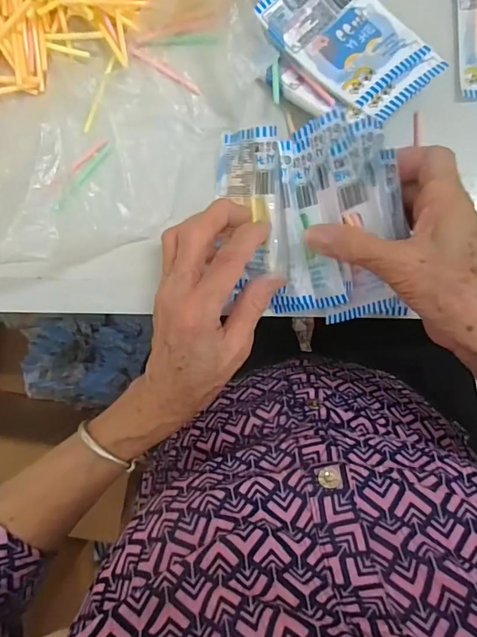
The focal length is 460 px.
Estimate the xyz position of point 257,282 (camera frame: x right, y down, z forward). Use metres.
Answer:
(0.012, -0.023, 0.295)

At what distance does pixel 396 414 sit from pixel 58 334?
76.3 cm

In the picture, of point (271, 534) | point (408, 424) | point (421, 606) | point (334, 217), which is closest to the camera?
point (421, 606)

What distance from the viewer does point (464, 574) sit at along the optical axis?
0.206 m

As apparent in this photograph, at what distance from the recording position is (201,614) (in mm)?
208

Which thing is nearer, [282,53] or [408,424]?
[282,53]

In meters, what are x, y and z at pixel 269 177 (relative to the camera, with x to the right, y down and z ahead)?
(0.020, -0.090, 0.296)

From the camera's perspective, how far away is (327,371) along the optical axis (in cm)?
40.0

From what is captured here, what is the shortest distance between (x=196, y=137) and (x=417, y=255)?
0.607ft

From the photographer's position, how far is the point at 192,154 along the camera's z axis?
33.5 centimetres

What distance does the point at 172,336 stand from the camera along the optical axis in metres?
0.280

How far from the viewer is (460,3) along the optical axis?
32.0cm

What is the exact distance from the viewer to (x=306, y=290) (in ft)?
0.992

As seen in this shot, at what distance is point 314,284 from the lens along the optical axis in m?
0.299

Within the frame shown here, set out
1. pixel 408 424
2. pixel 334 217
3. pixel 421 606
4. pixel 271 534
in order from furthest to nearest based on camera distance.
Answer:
pixel 408 424 → pixel 334 217 → pixel 271 534 → pixel 421 606

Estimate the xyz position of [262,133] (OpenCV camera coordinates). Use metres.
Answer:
(0.015, -0.116, 0.290)

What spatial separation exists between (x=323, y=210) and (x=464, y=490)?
18.4 cm

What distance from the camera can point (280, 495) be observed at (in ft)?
0.843

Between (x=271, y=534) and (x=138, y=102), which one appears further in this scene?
(x=138, y=102)

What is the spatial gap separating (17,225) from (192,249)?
4.30 inches

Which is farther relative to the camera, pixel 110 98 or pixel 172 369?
pixel 110 98
